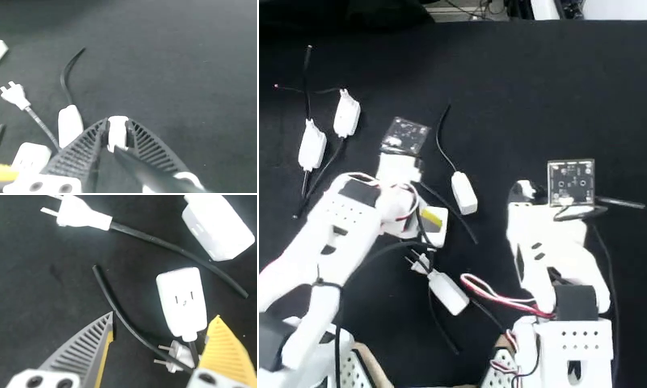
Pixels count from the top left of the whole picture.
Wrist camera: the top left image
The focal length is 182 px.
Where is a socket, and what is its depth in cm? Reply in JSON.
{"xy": [70, 123], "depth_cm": 20.0}
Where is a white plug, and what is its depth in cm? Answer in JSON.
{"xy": [117, 128], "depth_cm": 12.0}
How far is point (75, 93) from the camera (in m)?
0.245
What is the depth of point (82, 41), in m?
0.292
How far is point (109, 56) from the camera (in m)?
0.274
